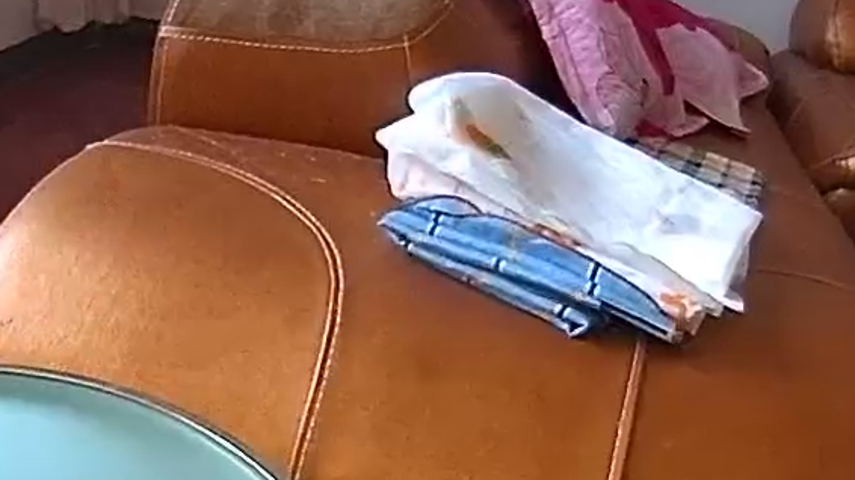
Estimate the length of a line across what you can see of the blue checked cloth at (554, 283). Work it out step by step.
Physical size ≈ 28.6 cm
Endpoints: (398, 206), (673, 342)
Apparent size = √((673 − 398)² + (342 − 206)²) = 307 px
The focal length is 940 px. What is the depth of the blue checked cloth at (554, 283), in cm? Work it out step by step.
Distance = focal length × physical size / apparent size = 940 × 28.6 / 307 = 87.6 cm
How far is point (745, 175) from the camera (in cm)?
128.8
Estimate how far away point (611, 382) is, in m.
0.765
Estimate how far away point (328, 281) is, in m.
0.837
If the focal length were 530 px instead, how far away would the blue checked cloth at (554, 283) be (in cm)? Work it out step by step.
Distance = focal length × physical size / apparent size = 530 × 28.6 / 307 = 49.4 cm
